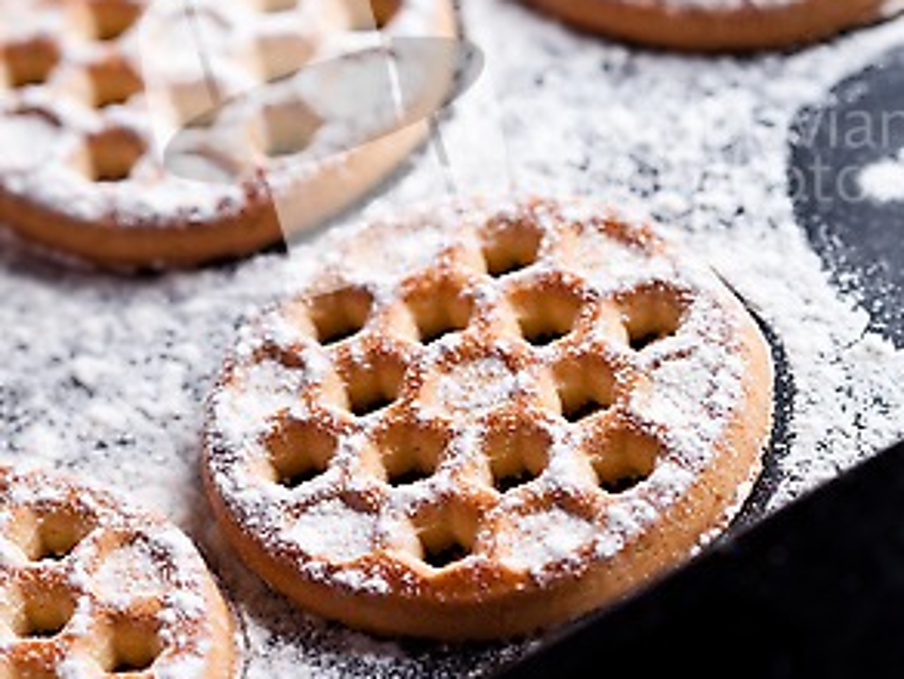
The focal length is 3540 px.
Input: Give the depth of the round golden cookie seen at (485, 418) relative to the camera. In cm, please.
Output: 40.0 cm
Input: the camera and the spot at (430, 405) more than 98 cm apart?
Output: no
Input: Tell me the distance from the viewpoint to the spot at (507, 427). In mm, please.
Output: 400 mm
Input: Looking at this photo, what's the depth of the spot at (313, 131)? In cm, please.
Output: 44.3 cm
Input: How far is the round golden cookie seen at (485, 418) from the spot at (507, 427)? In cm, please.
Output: 0.3 cm
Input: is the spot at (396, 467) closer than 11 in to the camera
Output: no
